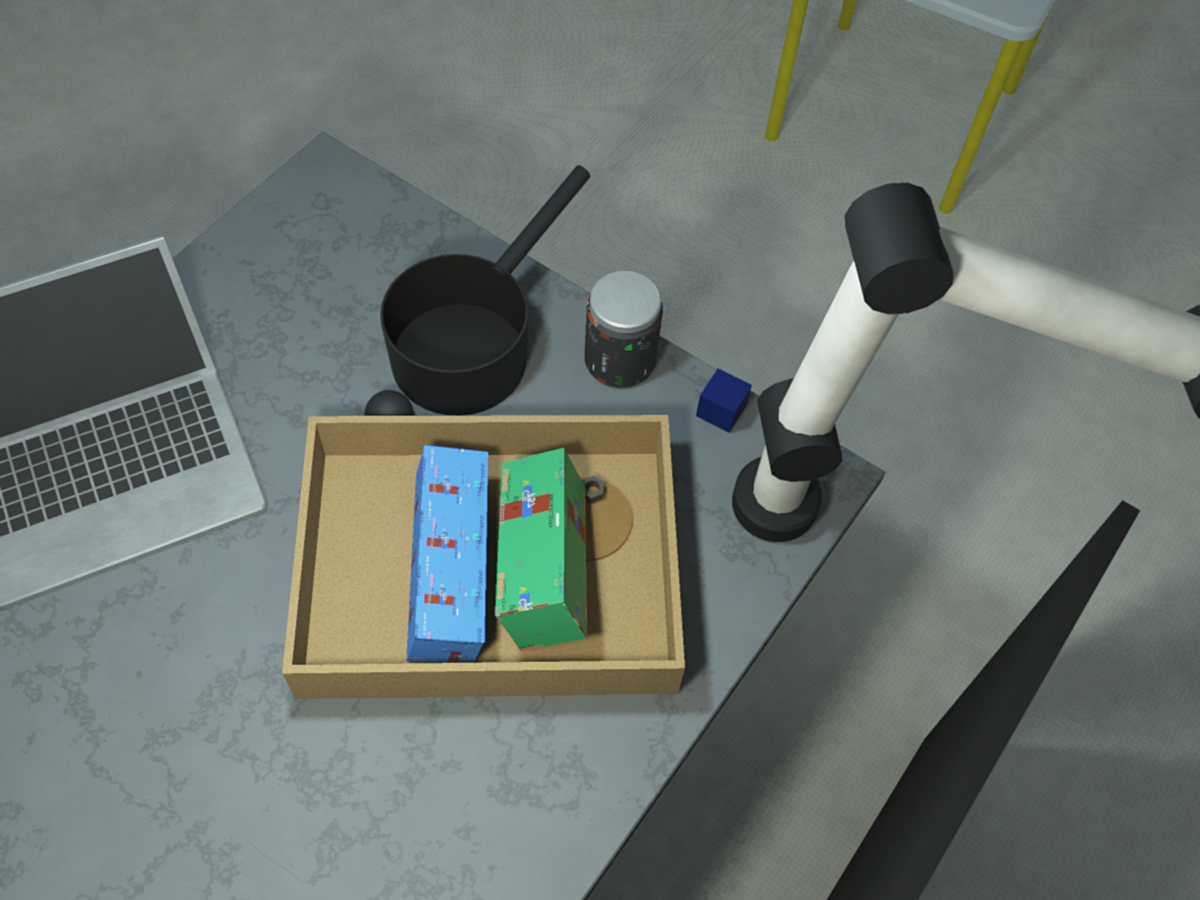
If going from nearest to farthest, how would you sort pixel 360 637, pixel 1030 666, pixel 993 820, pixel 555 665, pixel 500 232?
pixel 1030 666 → pixel 555 665 → pixel 360 637 → pixel 993 820 → pixel 500 232

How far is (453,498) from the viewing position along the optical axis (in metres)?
1.360

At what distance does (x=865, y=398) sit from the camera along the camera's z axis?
2.271 m

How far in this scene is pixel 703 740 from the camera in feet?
6.363

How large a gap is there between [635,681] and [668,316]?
1154 mm

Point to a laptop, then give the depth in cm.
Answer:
(109,423), 146.5 cm

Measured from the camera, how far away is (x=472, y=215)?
245.1 centimetres

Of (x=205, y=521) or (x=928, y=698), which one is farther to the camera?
(x=928, y=698)

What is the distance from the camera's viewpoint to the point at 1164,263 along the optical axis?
245.8cm

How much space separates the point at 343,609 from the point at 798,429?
523 mm

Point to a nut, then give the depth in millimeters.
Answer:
(596, 484), 1447 millimeters

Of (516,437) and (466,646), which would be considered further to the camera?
(516,437)

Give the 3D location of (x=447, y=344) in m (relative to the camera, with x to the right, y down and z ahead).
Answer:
(-0.186, -0.129, 1.550)

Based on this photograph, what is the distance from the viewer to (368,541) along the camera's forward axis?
141.1 centimetres

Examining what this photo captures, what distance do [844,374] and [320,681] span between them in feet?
1.970

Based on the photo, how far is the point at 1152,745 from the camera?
1.963 m

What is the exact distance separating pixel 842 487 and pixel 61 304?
2.943 ft

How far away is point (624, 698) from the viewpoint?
52.51 inches

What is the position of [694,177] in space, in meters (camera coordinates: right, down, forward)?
(0.188, -0.542, 2.524)
